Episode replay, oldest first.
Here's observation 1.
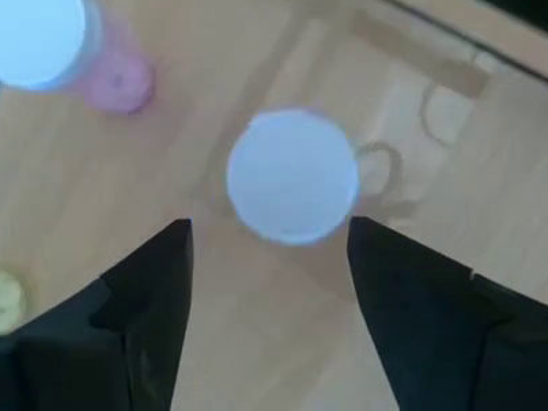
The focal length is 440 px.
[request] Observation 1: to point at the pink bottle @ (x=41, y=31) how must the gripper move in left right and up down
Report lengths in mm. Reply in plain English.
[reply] 51 mm left and 49 mm up should do it.
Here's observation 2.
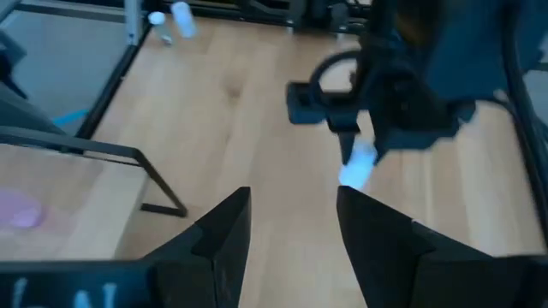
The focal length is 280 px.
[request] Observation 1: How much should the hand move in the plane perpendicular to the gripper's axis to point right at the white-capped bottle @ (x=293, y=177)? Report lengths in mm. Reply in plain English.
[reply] 1 mm right and 23 mm up.
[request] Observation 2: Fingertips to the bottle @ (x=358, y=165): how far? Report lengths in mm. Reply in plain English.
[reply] It measures 220 mm.
